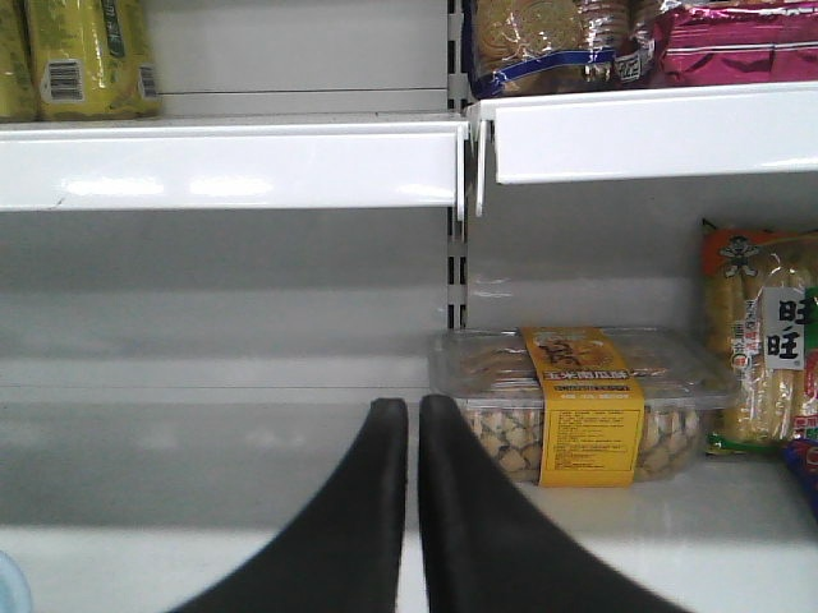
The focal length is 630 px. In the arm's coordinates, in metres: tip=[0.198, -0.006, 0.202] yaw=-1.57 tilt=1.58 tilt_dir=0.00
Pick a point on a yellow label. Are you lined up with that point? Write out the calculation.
Yellow label: at (575, 402)
Where the gripper would land if it went straight down: below the picture
Offset right in the picture ≈ 0.124 m
Offset up in the picture ≈ 0.304 m
Picture right, in the arm's axes = (cos(yaw), sin(yaw)) = (cos(-1.57), sin(-1.57)) = (0.001, -1.000)
Picture up, in the arm's axes = (-sin(yaw), cos(yaw)) = (1.000, 0.001)
Move = offset right * picture right + offset up * picture up = 0.124 * (0.001, -1.000) + 0.304 * (1.000, 0.001) = (0.304, -0.124) m
Target = tip + move = (0.198, -0.006) + (0.304, -0.124) = (0.502, -0.130) m
Length of the move = sqrt(0.304^2 + (-0.124)^2) = 0.328 m
Lined up (within 0.02 m)? 0.328 >= 0.02, so no
